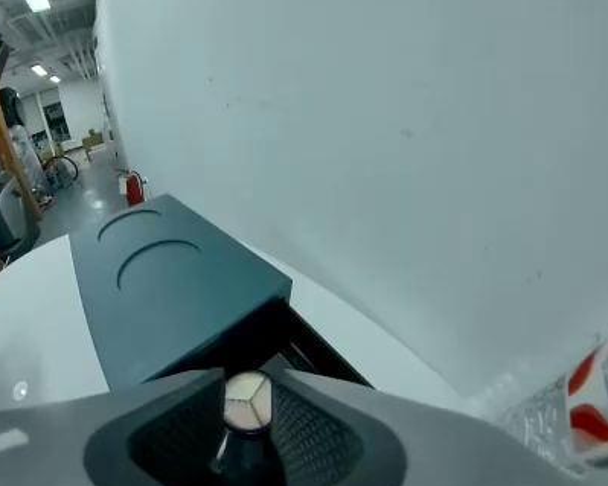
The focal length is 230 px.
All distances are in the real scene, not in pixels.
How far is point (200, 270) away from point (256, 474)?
0.556ft

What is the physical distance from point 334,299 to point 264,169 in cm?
18.7

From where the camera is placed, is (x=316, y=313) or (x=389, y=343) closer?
(x=389, y=343)

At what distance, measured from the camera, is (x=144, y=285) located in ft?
0.518

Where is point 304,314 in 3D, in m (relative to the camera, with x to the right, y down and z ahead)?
(0.002, 0.078, 0.246)

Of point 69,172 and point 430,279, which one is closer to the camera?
point 430,279

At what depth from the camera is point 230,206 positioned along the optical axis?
41.2 cm

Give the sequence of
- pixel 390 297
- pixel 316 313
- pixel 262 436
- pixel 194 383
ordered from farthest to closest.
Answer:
pixel 316 313 → pixel 390 297 → pixel 262 436 → pixel 194 383

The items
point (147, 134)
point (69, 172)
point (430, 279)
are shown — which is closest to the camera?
point (430, 279)

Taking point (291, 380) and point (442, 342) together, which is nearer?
point (291, 380)

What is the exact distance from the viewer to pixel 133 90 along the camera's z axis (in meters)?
0.764

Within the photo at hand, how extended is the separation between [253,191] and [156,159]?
0.740 metres

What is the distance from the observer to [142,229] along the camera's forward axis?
0.722 feet

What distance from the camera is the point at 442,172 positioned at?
0.149 m

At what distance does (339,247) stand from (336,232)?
0.017 m

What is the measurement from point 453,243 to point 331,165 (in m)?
0.123

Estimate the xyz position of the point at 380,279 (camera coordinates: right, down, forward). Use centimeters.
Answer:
(7.3, 3.4, 21.9)

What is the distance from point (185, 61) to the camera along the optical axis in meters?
0.345

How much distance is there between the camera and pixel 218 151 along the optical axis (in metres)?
0.373

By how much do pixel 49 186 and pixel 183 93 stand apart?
3780mm

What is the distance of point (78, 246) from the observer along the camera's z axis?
7.18 inches

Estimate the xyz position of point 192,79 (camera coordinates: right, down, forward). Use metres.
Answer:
(-0.190, -0.311, 0.349)

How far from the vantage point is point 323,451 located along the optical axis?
0.067 m
